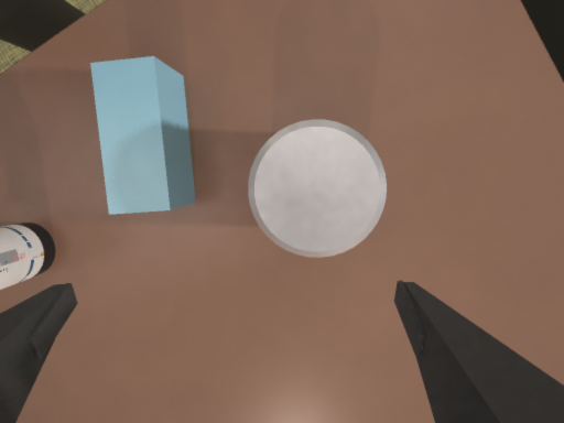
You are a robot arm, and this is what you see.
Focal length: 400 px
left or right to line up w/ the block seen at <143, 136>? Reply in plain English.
From the hand's current position, the block seen at <143, 136> is to the left.
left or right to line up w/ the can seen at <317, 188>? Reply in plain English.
From the hand's current position, the can seen at <317, 188> is to the right.
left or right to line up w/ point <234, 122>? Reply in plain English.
From the hand's current position, point <234, 122> is to the left.
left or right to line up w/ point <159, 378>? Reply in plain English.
From the hand's current position, point <159, 378> is to the left.
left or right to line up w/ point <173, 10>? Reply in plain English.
From the hand's current position, point <173, 10> is to the left.
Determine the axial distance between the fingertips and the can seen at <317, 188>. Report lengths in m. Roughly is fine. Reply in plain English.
In the gripper's forward direction, the gap from the tips to the can seen at <317, 188> measures 0.11 m.
